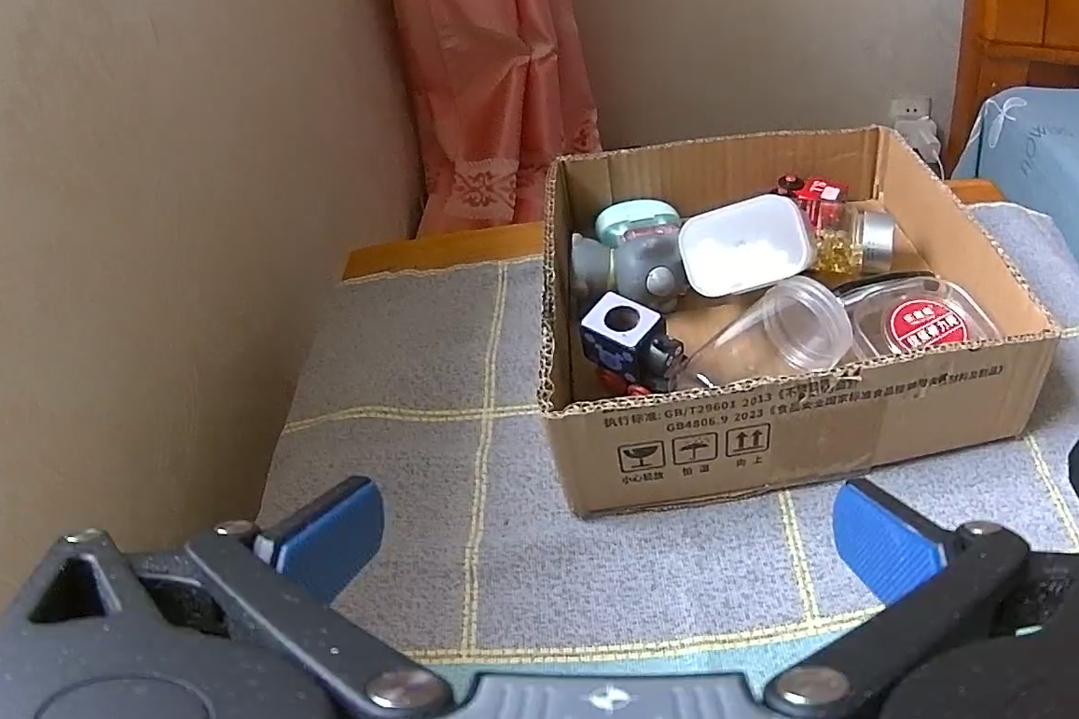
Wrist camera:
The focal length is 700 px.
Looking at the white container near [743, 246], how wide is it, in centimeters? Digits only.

4.5

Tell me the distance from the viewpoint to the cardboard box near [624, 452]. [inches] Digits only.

11.9

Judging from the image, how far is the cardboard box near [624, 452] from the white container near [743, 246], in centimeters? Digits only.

12.4

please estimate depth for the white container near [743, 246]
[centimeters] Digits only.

35.0

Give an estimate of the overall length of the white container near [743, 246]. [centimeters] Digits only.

6.8

